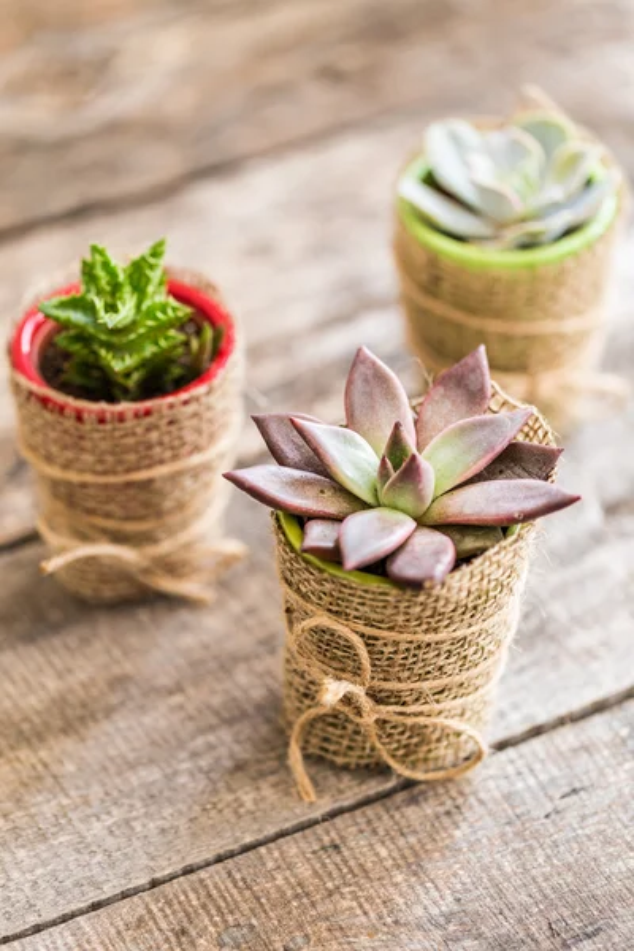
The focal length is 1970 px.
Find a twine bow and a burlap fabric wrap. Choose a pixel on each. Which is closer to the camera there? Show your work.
Twine bow: pixel (151, 561), depth ~ 60.0 cm
Burlap fabric wrap: pixel (400, 658), depth ~ 52.3 cm
Depths: 52.3 < 60.0
Closer to the camera: burlap fabric wrap
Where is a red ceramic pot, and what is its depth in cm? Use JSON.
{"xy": [46, 328], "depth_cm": 58.6}
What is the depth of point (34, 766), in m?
0.568
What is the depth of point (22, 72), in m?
0.815
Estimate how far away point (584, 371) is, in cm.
64.8
